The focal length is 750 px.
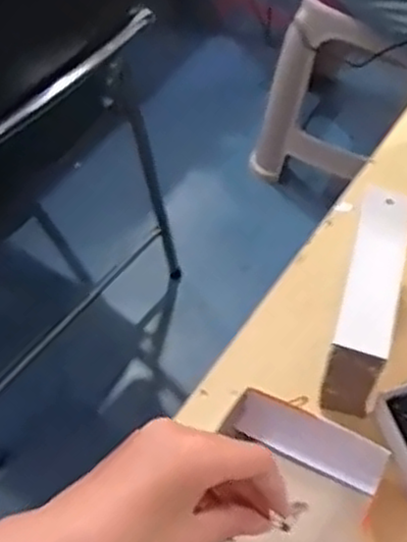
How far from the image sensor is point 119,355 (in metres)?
1.336

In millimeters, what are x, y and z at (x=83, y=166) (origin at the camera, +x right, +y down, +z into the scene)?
(-254, -222, 1585)

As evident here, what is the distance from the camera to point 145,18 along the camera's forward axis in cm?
94.3

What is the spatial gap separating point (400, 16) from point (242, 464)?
899 millimetres

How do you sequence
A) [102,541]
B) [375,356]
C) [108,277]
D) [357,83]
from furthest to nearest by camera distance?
[357,83], [108,277], [375,356], [102,541]

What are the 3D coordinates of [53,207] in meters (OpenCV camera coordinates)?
(-0.306, -0.131, 1.542)

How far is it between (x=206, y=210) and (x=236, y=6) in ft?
2.288

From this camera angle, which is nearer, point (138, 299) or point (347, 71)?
point (138, 299)

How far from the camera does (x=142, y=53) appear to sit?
2045 mm

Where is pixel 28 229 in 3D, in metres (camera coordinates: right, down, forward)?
(-0.353, -0.084, 1.524)

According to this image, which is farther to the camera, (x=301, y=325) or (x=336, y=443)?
(x=301, y=325)

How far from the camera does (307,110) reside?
5.531 ft

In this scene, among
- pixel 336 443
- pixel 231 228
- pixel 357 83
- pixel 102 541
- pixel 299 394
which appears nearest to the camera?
pixel 102 541

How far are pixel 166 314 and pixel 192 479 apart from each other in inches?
41.38

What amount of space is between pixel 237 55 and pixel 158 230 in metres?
0.713

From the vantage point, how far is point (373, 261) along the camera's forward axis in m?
0.443

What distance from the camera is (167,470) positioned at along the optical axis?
1.168ft

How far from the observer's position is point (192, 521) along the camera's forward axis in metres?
0.367

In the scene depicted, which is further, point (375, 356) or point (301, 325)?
point (301, 325)

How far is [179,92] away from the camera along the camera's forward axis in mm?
1732

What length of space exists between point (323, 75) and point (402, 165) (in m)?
1.273

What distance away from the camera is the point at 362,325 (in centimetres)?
42.0

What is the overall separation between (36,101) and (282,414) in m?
0.520
